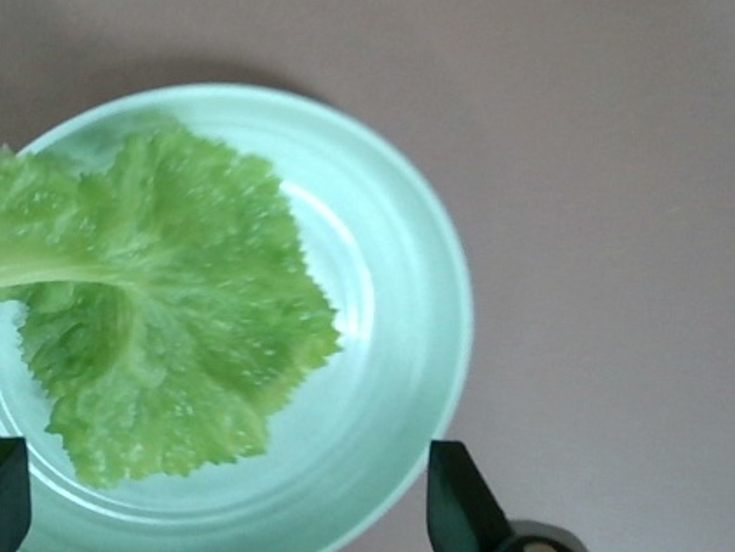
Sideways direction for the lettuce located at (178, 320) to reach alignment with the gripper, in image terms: right.
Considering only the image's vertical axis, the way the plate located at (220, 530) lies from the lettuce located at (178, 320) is down.
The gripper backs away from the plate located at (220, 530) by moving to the right.
